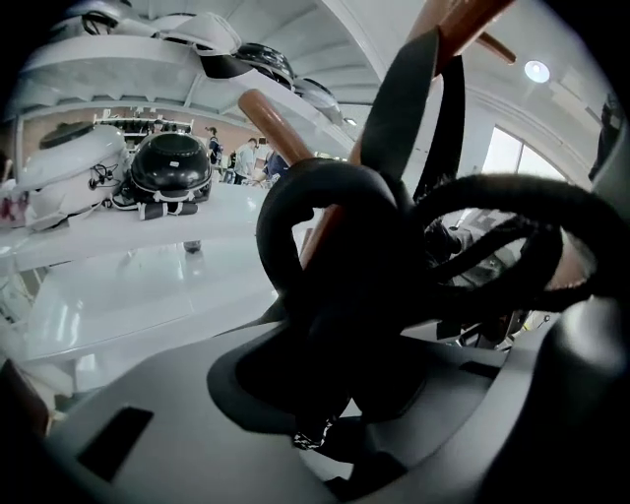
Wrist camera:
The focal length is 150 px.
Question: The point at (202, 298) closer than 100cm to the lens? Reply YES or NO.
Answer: YES

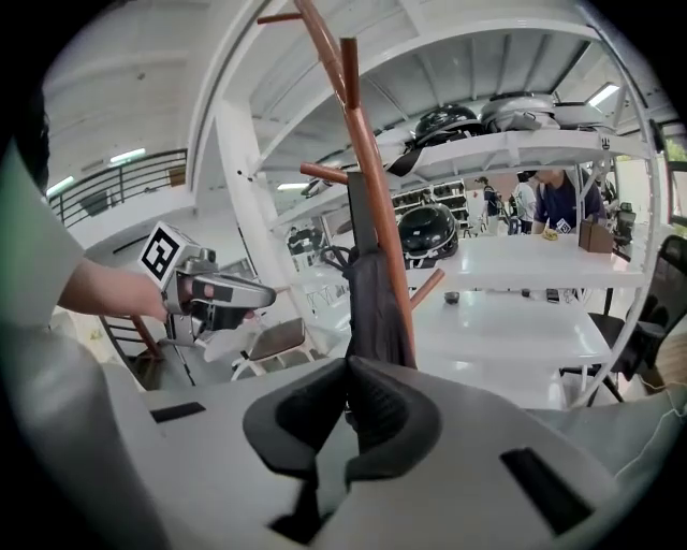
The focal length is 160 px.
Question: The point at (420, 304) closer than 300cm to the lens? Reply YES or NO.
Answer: YES

